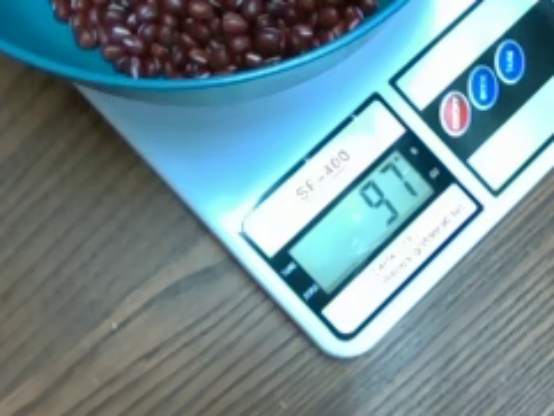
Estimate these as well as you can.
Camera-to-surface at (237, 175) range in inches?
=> ~10 in
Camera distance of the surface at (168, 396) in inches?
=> ~10 in
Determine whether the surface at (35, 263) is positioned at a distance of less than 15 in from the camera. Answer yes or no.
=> yes
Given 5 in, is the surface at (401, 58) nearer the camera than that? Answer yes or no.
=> no
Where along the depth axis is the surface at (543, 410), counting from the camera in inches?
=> ~10 in
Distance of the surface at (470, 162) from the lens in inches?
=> ~10 in
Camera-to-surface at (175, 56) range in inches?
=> ~9 in
